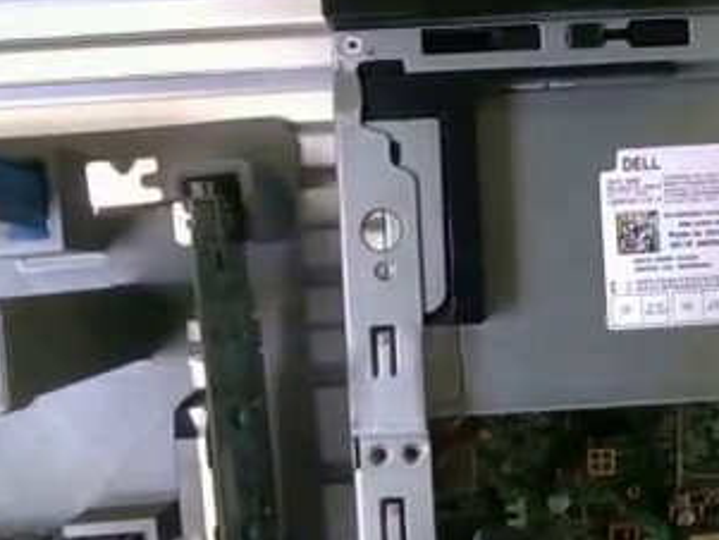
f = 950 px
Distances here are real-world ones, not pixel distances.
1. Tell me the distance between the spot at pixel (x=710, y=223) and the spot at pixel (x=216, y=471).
17.3 centimeters.
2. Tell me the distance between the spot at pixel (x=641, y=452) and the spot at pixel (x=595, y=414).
2.4 centimeters.
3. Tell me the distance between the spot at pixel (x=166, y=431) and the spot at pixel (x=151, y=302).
5.1 centimeters.
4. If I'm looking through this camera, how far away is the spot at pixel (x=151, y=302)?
38.2 centimeters.
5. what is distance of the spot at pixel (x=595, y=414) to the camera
35.5 centimeters.
